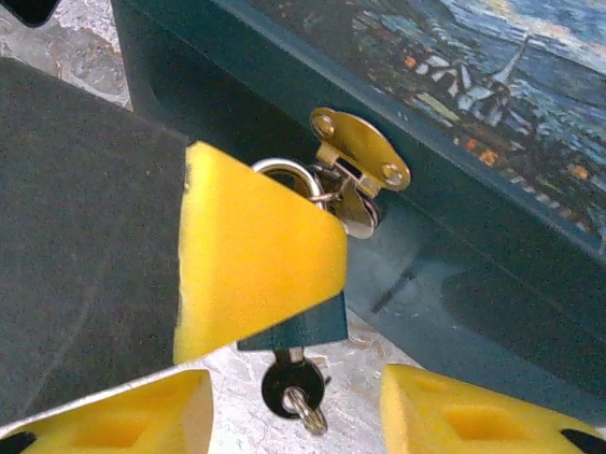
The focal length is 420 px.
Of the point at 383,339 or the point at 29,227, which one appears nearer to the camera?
the point at 29,227

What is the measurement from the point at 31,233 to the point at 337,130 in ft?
0.183

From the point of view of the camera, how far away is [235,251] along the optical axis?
0.068 metres

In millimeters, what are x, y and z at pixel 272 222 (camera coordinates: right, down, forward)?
(-5, -1, 74)

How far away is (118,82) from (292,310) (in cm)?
19.5

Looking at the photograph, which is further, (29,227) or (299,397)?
(299,397)

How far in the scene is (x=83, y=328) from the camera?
0.062 metres

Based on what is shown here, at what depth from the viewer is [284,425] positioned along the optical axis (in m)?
0.184

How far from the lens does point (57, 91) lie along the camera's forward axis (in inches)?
2.50

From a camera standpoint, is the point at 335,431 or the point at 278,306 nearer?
the point at 278,306

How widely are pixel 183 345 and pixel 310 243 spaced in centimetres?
3.0

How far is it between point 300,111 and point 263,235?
0.030 metres

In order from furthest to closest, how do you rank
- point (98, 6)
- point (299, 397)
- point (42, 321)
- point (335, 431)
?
point (98, 6) > point (335, 431) > point (299, 397) > point (42, 321)

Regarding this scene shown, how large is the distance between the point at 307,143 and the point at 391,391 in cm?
5.6

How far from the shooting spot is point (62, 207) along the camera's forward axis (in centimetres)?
6.3

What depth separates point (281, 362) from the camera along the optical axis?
94 millimetres

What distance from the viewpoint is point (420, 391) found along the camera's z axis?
0.077 m

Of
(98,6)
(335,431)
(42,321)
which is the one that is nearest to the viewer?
(42,321)

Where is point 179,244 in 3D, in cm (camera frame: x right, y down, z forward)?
(-1.9, 0.3, 6.5)

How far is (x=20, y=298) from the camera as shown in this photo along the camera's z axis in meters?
0.061

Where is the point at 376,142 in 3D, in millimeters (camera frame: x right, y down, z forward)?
(14, -16, 78)

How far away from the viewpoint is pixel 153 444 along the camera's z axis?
0.061 metres
